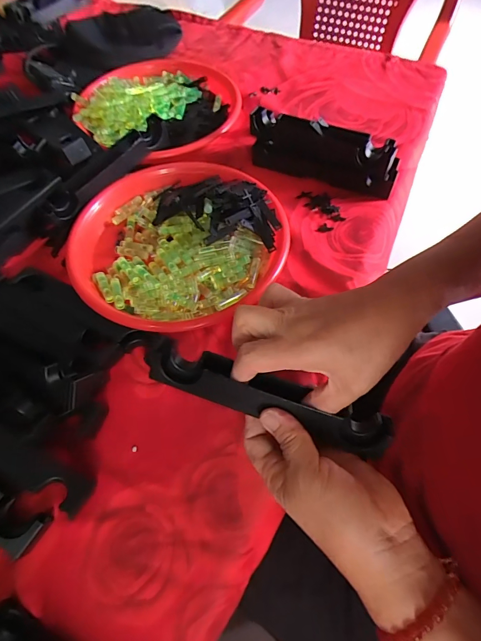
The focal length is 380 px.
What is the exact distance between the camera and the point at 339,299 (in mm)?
291

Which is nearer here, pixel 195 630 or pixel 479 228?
pixel 195 630

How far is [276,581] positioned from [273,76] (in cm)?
74.9

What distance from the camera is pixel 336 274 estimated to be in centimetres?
44.3

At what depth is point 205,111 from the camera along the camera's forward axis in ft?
1.97

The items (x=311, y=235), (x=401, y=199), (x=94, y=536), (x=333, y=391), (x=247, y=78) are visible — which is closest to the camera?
(x=333, y=391)

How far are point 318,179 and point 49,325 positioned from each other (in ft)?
1.26

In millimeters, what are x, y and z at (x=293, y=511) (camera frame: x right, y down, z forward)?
(36, 130, 258)

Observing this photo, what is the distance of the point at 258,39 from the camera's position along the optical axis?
0.74m

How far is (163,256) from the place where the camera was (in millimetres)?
452

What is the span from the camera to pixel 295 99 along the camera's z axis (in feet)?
2.09

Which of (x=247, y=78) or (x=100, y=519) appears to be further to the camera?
(x=247, y=78)

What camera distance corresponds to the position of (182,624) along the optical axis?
0.28 meters

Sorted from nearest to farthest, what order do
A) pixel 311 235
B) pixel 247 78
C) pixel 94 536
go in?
pixel 94 536
pixel 311 235
pixel 247 78

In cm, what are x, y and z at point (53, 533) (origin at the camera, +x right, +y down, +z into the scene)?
(-15.9, 18.0, 32.1)

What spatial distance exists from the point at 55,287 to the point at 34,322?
4.9 cm

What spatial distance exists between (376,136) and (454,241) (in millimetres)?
337

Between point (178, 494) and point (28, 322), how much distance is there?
0.767 feet

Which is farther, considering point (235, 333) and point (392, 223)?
point (392, 223)

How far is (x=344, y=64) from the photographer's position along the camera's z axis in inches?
27.37

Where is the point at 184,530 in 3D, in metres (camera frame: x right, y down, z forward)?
(-0.047, 0.176, 0.317)

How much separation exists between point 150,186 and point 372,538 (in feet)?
1.54

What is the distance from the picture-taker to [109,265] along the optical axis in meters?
0.46
